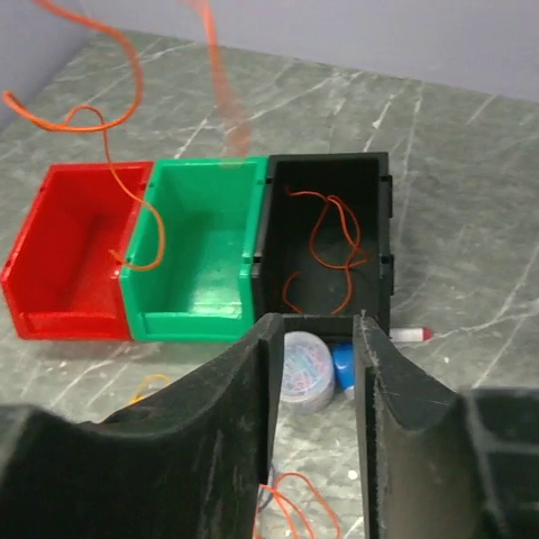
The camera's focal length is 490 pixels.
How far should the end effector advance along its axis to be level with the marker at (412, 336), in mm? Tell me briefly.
The marker at (412, 336) lies ahead of the gripper tips, along the gripper axis, by 162mm.

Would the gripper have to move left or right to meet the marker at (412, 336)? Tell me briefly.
For alignment with the marker at (412, 336), the direction of travel is right.

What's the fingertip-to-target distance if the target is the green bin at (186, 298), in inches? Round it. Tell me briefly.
Measured from the fingertips, the green bin at (186, 298) is 15in away.

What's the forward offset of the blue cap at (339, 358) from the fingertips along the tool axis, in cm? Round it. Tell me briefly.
To be level with the blue cap at (339, 358), the gripper must still advance 14cm.

